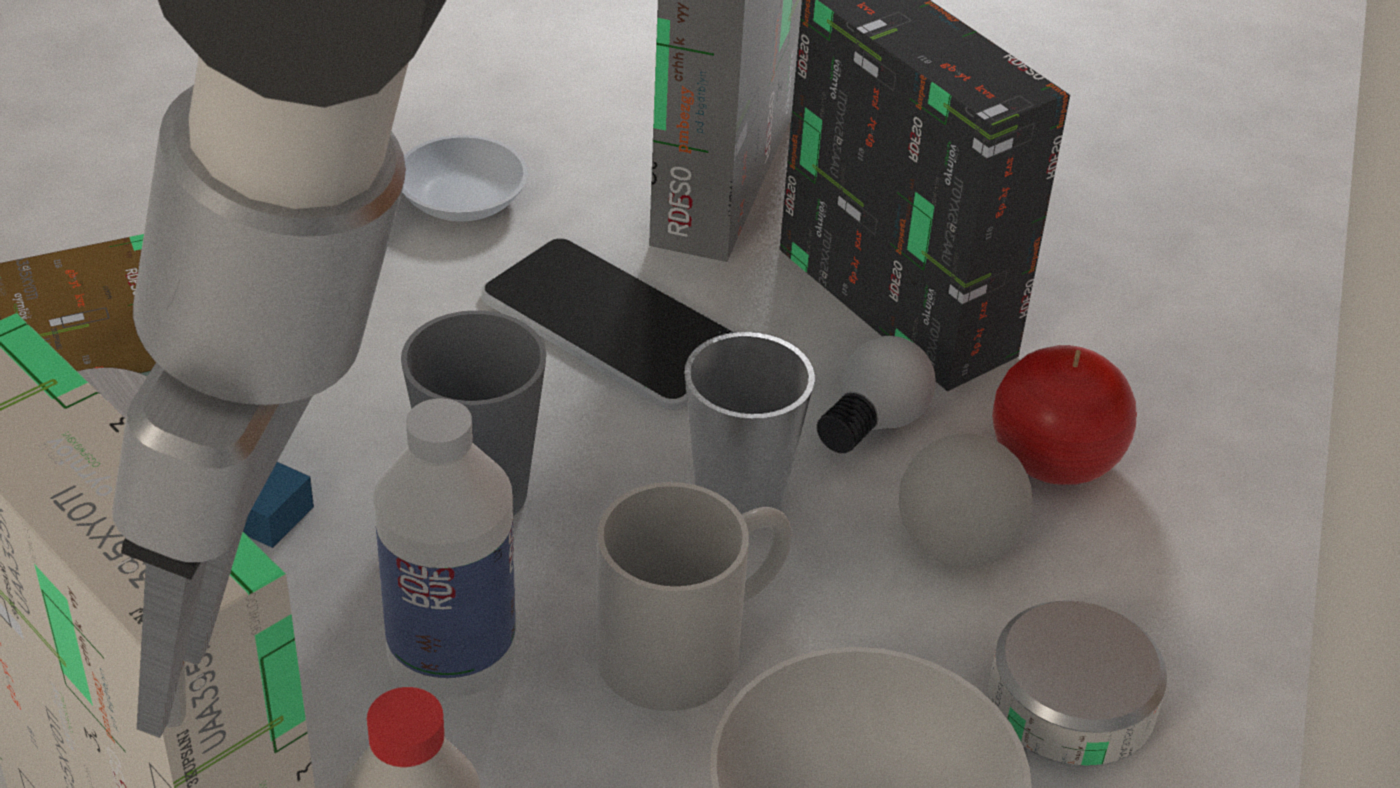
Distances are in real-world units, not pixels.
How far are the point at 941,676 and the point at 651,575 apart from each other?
0.16m

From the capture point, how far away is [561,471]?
1134 mm

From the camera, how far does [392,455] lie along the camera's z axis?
1.14 meters

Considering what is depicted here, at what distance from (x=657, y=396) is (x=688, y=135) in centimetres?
16.8

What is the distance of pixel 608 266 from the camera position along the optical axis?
1261mm

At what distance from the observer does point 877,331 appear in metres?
1.24

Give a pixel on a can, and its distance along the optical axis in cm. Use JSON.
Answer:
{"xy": [1078, 682], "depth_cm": 98.9}

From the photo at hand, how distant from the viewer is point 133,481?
1.715 ft

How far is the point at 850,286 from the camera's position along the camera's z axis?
1241 millimetres

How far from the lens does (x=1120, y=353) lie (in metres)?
1.23

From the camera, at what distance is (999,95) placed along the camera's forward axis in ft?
3.59

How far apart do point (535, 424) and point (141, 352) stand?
265 millimetres

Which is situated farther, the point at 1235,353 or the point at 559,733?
the point at 1235,353

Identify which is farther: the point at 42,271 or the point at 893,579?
the point at 42,271

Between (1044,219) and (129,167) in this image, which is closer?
(1044,219)

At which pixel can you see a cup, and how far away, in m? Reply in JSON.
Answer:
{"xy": [740, 441], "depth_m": 1.050}

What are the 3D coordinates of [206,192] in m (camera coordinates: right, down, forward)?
(-0.117, -0.048, 0.478)

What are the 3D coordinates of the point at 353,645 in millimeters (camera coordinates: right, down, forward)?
(-177, 129, 1032)

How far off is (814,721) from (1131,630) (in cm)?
16.9
